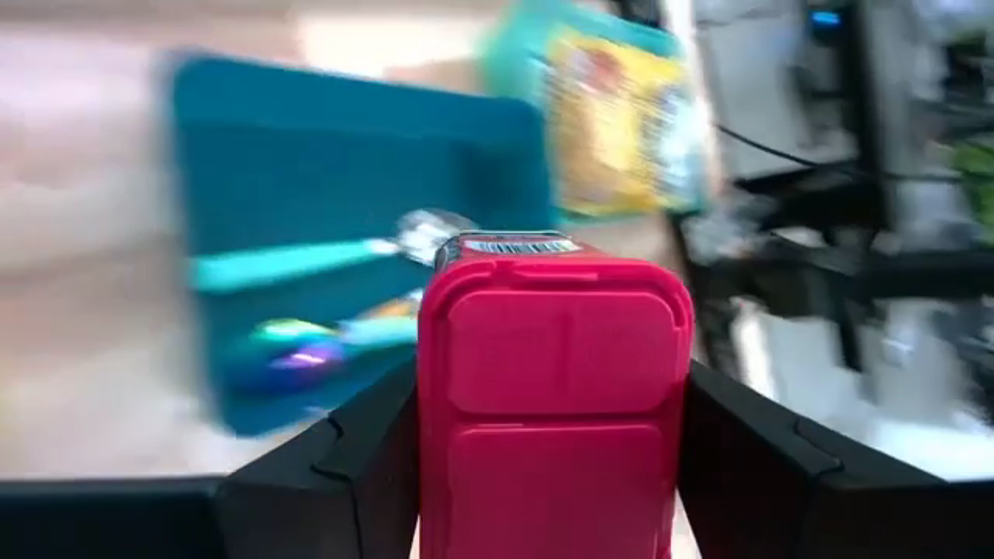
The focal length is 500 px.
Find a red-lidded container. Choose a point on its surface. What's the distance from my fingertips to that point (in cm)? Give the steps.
Where the fingertips would meet: at (547, 372), depth ~ 11.0 cm
Red-lidded container: at (556, 325), depth ~ 7.8 cm
Ahead = object depth - fingertip depth = 7.8 - 11.0 = -3.2 cm
Right of the fingertips ~ -0.1 cm
Down from the fingertips ~ -1.3 cm
Straight-line distance = sqrt(ahead**2 + right**2 + down**2) = sqrt((-3.2)**2 + (-0.1)**2 + (-1.3)**2) = 3.5 cm
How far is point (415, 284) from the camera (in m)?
0.376
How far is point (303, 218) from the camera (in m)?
0.326
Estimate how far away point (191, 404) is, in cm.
27.9
